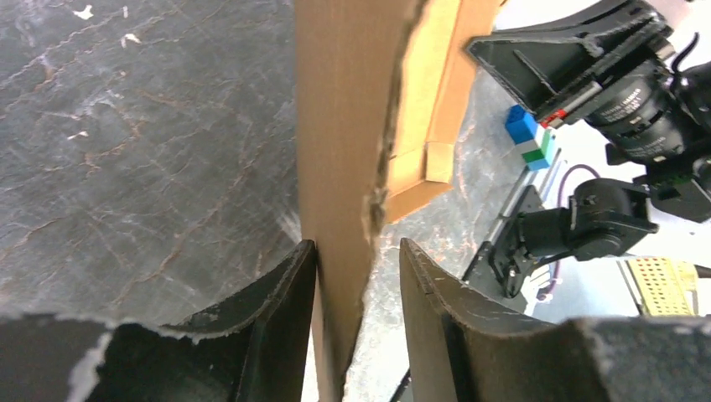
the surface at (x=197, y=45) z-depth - 256 millimeters
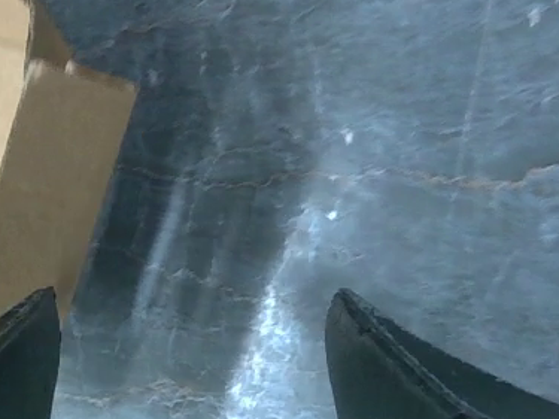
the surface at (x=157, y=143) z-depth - 222 millimeters
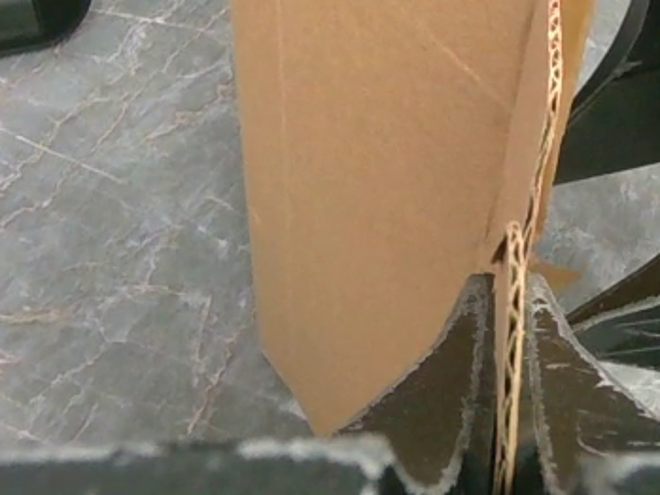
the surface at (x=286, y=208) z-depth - 247 millimeters
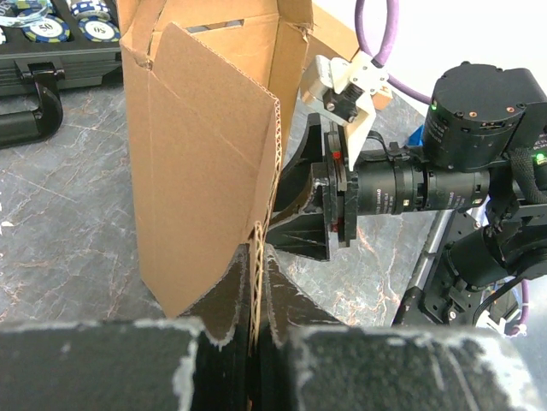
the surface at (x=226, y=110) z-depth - 140 millimeters
